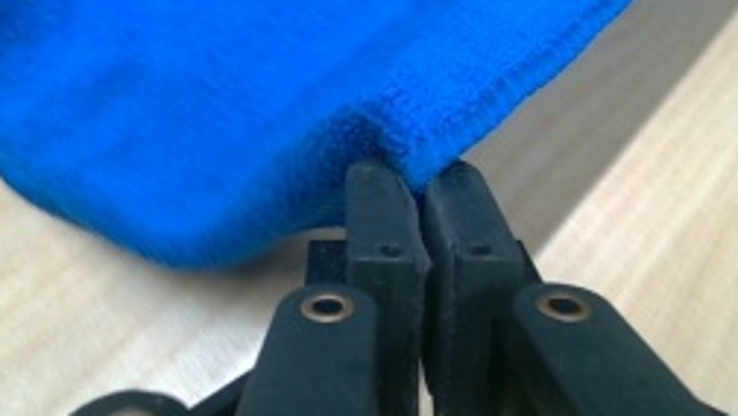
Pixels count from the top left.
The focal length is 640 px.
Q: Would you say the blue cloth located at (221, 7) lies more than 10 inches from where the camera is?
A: No.
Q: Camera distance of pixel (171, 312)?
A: 5.9 inches.
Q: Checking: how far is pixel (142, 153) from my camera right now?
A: 6.4 inches.
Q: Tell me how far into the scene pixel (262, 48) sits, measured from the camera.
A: 7.0 inches.
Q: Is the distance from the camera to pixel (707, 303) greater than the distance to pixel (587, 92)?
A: No.
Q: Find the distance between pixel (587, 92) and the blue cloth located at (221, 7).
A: 4.3 inches.
